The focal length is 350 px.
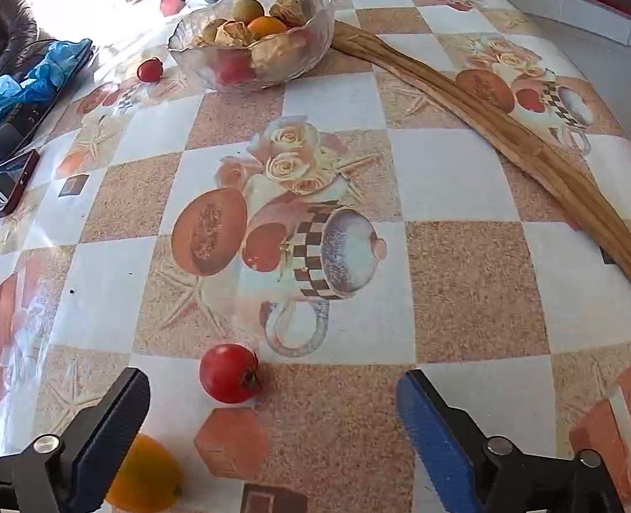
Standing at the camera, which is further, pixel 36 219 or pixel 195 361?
pixel 36 219

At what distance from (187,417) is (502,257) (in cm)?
15.5

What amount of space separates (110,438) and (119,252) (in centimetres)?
12.9

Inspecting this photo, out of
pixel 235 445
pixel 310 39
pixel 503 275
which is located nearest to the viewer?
pixel 235 445

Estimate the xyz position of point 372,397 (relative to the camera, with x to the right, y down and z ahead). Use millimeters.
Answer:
(23, 53, 125)

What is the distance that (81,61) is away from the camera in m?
0.310

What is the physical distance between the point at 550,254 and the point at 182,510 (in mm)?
198

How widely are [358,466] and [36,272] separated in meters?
0.221

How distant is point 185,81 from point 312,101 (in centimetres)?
12.3

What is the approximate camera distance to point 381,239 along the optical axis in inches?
6.22

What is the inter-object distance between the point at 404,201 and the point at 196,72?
0.163 meters

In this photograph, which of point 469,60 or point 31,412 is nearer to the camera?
point 31,412

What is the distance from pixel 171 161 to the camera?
205 millimetres

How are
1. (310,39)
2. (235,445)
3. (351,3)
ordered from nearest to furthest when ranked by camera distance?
(235,445), (310,39), (351,3)

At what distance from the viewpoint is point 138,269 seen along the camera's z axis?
6.58 inches

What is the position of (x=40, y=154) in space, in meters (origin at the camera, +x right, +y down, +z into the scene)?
(-0.256, -0.103, 0.251)

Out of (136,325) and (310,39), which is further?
(310,39)

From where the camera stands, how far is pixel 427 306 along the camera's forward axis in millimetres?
140

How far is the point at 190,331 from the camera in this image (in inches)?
5.78

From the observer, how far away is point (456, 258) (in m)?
0.149

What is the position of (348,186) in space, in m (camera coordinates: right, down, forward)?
(0.017, -0.035, 0.175)

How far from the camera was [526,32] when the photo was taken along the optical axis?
23.6cm

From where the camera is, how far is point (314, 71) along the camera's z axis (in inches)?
9.14
